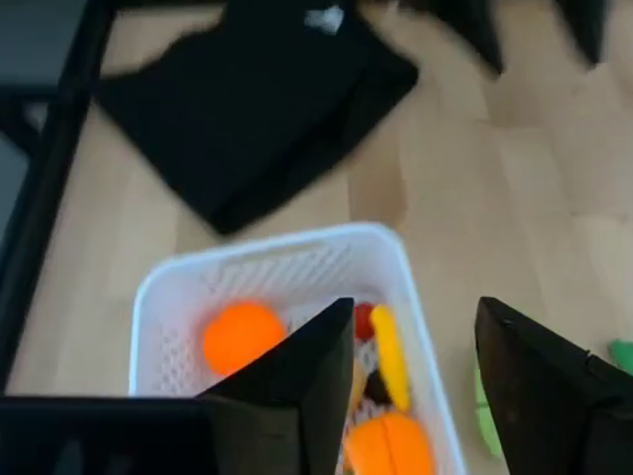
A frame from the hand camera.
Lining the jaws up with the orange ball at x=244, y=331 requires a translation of 3.7 in left and 3.4 in down.
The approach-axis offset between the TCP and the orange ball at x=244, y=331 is 5.2 in.
